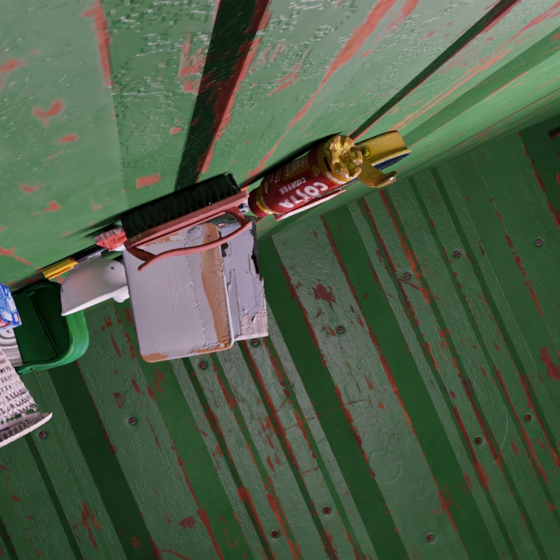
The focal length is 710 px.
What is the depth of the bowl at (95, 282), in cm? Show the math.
Opposite edges: (60, 293), (126, 277)
True size across the view ≈ 9.6 cm
Size in pixels = √((126 - 60)² + (293 - 277)²) = 68 px
Distance from the camera = focal length · true size / size in pixels = 710 · 9.6 / 68 = 100.2 cm
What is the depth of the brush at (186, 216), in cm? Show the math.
Opposite edges: (122, 244), (248, 195)
True size across the view ≈ 15.0 cm
Size in pixels = √((248 - 122)² + (244 - 195)²) = 135 px
Distance from the camera = focal length · true size / size in pixels = 710 · 15.0 / 135 = 78.9 cm
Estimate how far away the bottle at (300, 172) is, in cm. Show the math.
Opposite edges: (251, 211), (358, 148)
True size across the view ≈ 15.9 cm
Size in pixels = √((358 - 251)² + (211 - 148)²) = 124 px
Distance from the camera = focal length · true size / size in pixels = 710 · 15.9 / 124 = 91.0 cm
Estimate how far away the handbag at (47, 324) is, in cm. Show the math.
Opposite edges: (46, 280), (46, 369)
True size across the view ≈ 13.5 cm
Size in pixels = 369 - 280 = 89 px
Distance from the camera = focal length · true size / size in pixels = 710 · 13.5 / 89 = 107.7 cm
